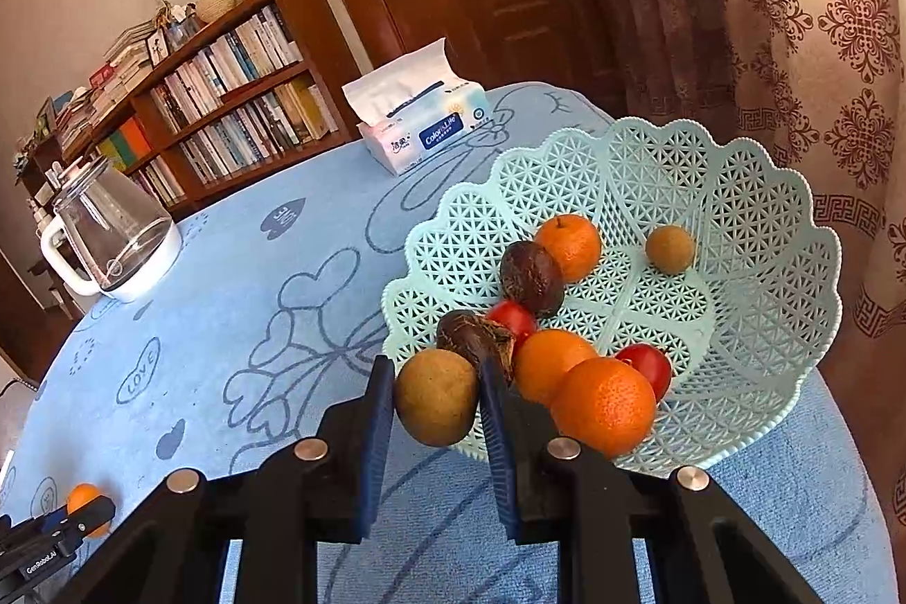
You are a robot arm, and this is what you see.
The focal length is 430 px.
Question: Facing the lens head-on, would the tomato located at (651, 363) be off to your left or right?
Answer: Left.

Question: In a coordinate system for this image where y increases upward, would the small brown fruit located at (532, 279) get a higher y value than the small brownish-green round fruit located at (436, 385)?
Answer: Yes.

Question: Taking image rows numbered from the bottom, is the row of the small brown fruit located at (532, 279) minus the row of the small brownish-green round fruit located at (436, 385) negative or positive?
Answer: Positive.

